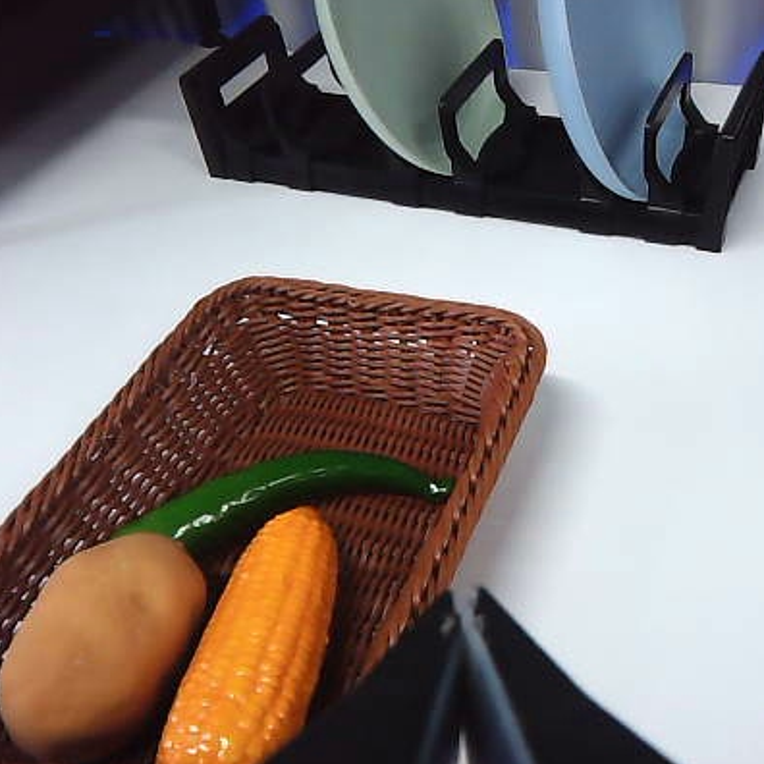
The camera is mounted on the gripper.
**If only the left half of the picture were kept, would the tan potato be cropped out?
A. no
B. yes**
A. no

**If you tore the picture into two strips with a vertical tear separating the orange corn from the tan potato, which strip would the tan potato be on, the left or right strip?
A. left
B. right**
A. left

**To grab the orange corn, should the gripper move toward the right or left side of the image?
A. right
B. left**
B. left

